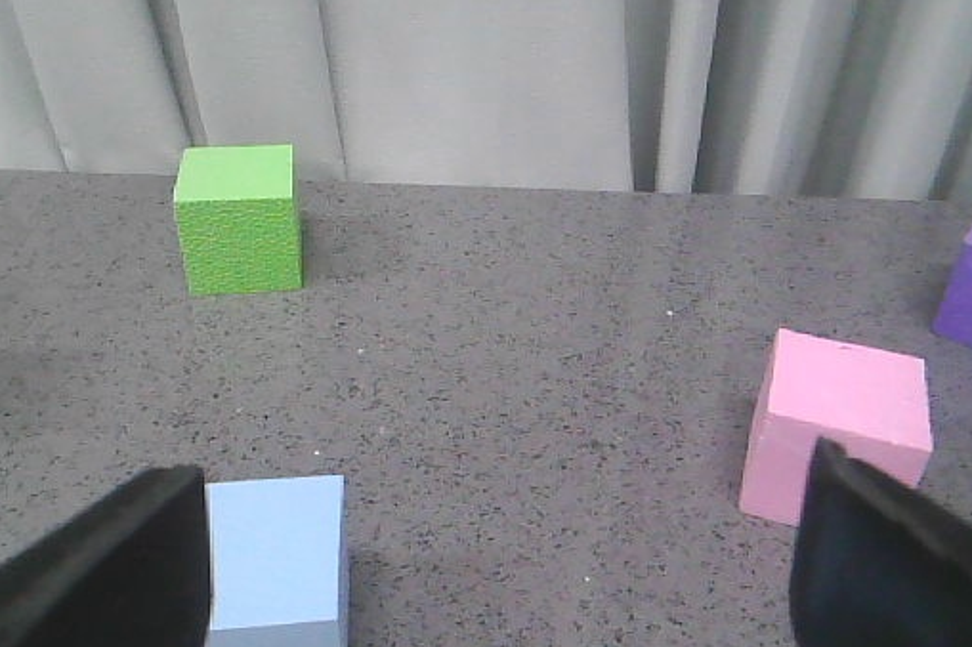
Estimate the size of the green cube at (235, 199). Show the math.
True size ≈ 8.1 cm
Edge pixels: (233, 147), (241, 290)
Apparent size = √((241 − 233)² + (290 − 147)²) = 143 px
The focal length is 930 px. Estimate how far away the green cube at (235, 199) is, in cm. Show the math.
Depth = focal length × true size ÷ apparent size = 930 × 8.1 ÷ 143 = 52.7 cm
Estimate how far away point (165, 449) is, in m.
0.427
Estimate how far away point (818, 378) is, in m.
0.392
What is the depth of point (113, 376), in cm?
46.5
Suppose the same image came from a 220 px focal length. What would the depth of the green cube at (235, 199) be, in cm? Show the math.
Depth = focal length × true size ÷ apparent size = 220 × 8.1 ÷ 143 = 12.5 cm
